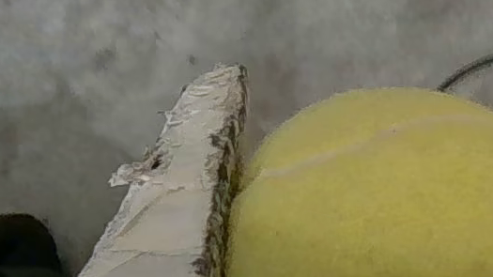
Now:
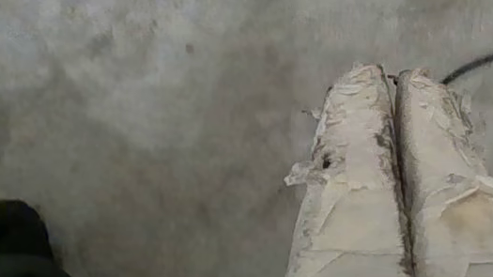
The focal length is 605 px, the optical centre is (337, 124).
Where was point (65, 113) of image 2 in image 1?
[70, 126]
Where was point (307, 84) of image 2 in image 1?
[309, 92]
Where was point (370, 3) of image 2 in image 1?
[369, 10]
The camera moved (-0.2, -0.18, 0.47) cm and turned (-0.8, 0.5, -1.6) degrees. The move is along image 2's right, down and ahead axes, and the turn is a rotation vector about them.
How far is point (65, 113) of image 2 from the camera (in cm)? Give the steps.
In image 1: (70, 126)
Lens distortion: small
Without the rotation = (70, 126) rotated by (0.8, -0.5, 1.6) degrees = (64, 110)
Disparity in y = 110 - 113 = -3 px, too small to triangulate
Estimated depth ≈ 54.8 cm
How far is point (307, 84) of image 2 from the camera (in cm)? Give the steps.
In image 1: (309, 92)
Lens distortion: small
Without the rotation = (309, 92) rotated by (0.8, -0.5, 1.6) degrees = (305, 83)
Disparity in x = 305 - 307 = -2 px, too small to triangulate
Estimated depth ≈ 53.4 cm
